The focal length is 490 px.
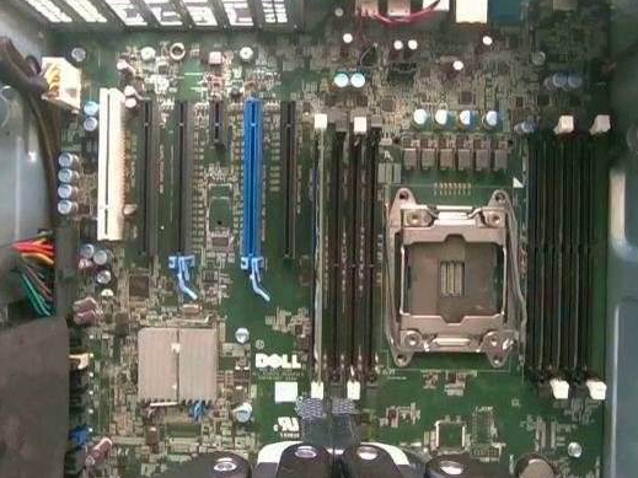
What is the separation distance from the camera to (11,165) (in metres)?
0.248

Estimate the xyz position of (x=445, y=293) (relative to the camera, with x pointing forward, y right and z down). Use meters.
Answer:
(0.285, 0.073, 0.032)

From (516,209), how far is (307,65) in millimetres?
149

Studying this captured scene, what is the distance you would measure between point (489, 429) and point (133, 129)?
0.904 feet

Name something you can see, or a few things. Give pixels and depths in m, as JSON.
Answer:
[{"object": "ram", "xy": [321, 267], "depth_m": 0.283}, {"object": "motherboard", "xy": [279, 361], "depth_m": 0.285}]

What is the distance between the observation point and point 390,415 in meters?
0.286

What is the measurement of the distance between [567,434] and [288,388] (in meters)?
0.167

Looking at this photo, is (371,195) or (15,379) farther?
(371,195)

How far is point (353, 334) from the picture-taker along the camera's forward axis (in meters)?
0.283

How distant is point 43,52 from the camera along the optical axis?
274mm

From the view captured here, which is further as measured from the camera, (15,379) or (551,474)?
(551,474)

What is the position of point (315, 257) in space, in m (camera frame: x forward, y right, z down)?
(0.284, -0.002, 0.011)

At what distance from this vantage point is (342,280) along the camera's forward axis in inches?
11.14

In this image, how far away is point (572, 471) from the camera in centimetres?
29.0

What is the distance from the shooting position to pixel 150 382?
274mm

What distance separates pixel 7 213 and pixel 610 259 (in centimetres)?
33.7

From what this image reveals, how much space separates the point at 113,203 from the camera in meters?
0.271
